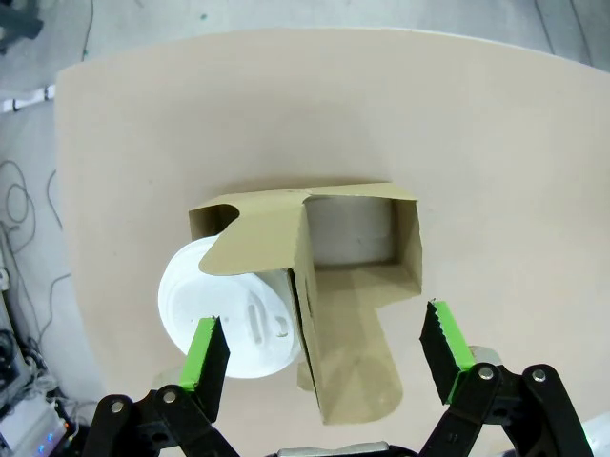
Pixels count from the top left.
[INFO] Euclidean the carrier at pixel (357, 243)–the spot at (445, 173): 11.9 centimetres
[INFO] distance from camera to the spot at (199, 119): 33.0 centimetres
[INFO] camera depth of the carrier at pixel (357, 243): 35.5 centimetres
